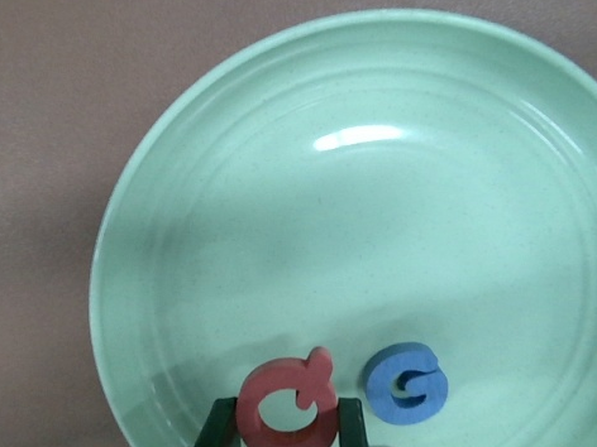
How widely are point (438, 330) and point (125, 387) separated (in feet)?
0.377

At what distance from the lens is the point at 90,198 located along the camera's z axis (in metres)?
0.182

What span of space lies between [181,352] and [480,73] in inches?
5.65

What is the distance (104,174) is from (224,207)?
0.046 metres

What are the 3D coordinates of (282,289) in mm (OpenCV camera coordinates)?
(-6, 25, 182)

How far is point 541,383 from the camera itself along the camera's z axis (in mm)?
184

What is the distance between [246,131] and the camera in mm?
169

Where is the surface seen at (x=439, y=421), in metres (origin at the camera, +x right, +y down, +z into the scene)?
(0.056, 0.079, 0.190)

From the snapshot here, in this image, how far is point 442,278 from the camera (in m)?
0.179

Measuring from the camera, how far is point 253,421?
148 millimetres

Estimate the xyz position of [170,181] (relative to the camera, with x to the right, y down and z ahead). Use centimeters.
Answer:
(-4.3, -1.4, 16.6)

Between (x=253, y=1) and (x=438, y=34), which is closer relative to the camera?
(x=438, y=34)

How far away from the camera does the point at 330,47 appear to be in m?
0.153

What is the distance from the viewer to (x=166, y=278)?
17.8 centimetres

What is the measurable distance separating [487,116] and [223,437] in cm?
13.2

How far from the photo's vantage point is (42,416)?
0.646ft

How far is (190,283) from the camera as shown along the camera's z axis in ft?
0.593

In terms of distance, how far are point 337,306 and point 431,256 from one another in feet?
0.130

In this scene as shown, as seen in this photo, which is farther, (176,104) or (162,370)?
(162,370)

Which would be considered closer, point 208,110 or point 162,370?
point 208,110

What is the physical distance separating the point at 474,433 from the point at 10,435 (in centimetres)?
18.8
